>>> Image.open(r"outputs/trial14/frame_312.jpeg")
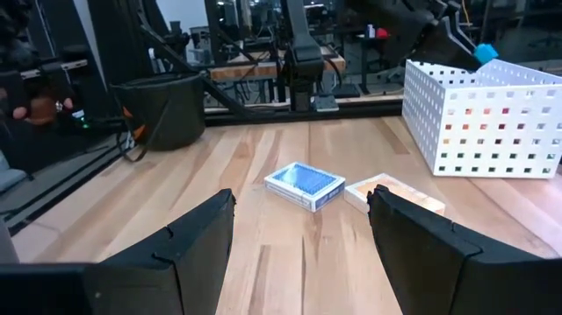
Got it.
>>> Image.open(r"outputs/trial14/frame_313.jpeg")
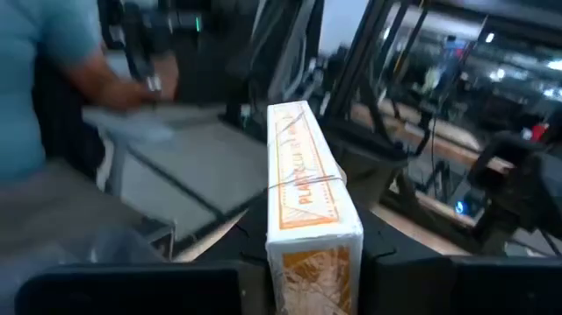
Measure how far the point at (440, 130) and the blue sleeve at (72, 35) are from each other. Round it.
Approximately 172 cm.
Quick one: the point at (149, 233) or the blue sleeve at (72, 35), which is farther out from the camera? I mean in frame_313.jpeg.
That would be the blue sleeve at (72, 35).
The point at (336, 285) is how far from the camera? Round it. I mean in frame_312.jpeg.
Somewhere near 25 cm.
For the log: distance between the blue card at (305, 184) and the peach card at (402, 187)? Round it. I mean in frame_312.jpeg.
12 cm
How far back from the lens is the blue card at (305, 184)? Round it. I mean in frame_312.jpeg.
The depth is 37 cm.
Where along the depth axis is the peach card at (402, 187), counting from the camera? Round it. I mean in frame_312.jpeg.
I'd say 34 cm.
